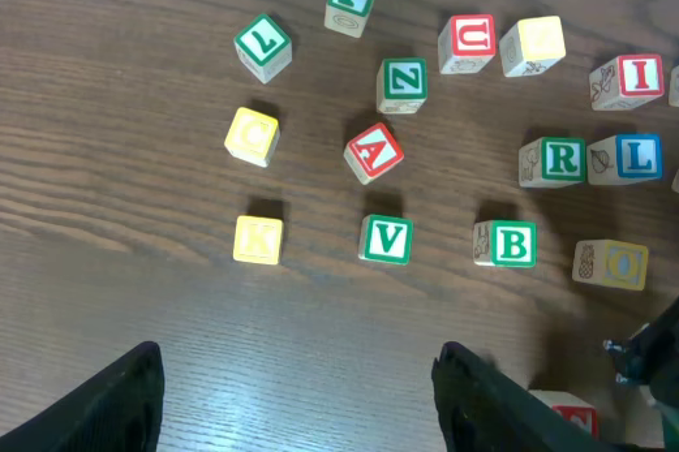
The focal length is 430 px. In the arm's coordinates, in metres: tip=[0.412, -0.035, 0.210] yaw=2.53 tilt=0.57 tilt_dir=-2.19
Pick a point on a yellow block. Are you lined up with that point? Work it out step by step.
Yellow block: pixel (258, 235)
Going straight down, the gripper lands at: (291, 297)
Gap right in the image ~ -0.022 m
Gap up in the image ~ 0.043 m
Image right, in the arm's axes = (cos(yaw), sin(yaw)) = (cos(2.53), sin(2.53)) = (-0.819, 0.574)
Image up, in the arm's axes = (-sin(yaw), cos(yaw)) = (-0.574, -0.819)
Move = gap right * image right + gap up * image up = -0.022 * (-0.819, 0.574) + 0.043 * (-0.574, -0.819) = (-0.007, -0.048) m
Target = tip + move = (0.412, -0.035) + (-0.007, -0.048) = (0.405, -0.083) m
Distance to move = sqrt((-0.007)**2 + (-0.048)**2) = 0.049 m
Lined up (within 0.02 m)? 0.049 >= 0.02, so no
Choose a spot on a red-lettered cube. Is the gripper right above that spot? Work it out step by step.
Red-lettered cube: pixel (374, 154)
Going straight down, the gripper lands at: (291, 297)
Gap right in the image ~ 0.055 m
Gap up in the image ~ 0.099 m
Image right, in the arm's axes = (cos(yaw), sin(yaw)) = (cos(2.53), sin(2.53)) = (-0.819, 0.574)
Image up, in the arm's axes = (-sin(yaw), cos(yaw)) = (-0.574, -0.819)
Move = gap right * image right + gap up * image up = 0.055 * (-0.819, 0.574) + 0.099 * (-0.574, -0.819) = (-0.102, -0.050) m
Target = tip + move = (0.412, -0.035) + (-0.102, -0.050) = (0.310, -0.085) m
Distance to move = sqrt((-0.102)**2 + (-0.050)**2) = 0.114 m
Lined up (within 0.02 m)? 0.114 >= 0.02, so no
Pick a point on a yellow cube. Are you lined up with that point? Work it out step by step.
Yellow cube: pixel (253, 138)
Going straight down, the gripper lands at: (291, 297)
Gap right in the image ~ -0.027 m
Gap up in the image ~ 0.108 m
Image right, in the arm's axes = (cos(yaw), sin(yaw)) = (cos(2.53), sin(2.53)) = (-0.819, 0.574)
Image up, in the arm's axes = (-sin(yaw), cos(yaw)) = (-0.574, -0.819)
Move = gap right * image right + gap up * image up = -0.027 * (-0.819, 0.574) + 0.108 * (-0.574, -0.819) = (-0.040, -0.104) m
Target = tip + move = (0.412, -0.035) + (-0.040, -0.104) = (0.372, -0.139) m
Distance to move = sqrt((-0.040)**2 + (-0.104)**2) = 0.111 m
Lined up (within 0.02 m)? 0.111 >= 0.02, so no
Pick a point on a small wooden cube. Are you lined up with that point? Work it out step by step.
Small wooden cube: pixel (609, 262)
Going straight down, the gripper lands at: (291, 297)
Gap right in the image ~ 0.211 m
Gap up in the image ~ 0.027 m
Image right, in the arm's axes = (cos(yaw), sin(yaw)) = (cos(2.53), sin(2.53)) = (-0.819, 0.574)
Image up, in the arm's axes = (-sin(yaw), cos(yaw)) = (-0.574, -0.819)
Move = gap right * image right + gap up * image up = 0.211 * (-0.819, 0.574) + 0.027 * (-0.574, -0.819) = (-0.188, 0.099) m
Target = tip + move = (0.412, -0.035) + (-0.188, 0.099) = (0.224, 0.064) m
Distance to move = sqrt((-0.188)**2 + 0.099**2) = 0.212 m
Lined up (within 0.02 m)? 0.212 >= 0.02, so no
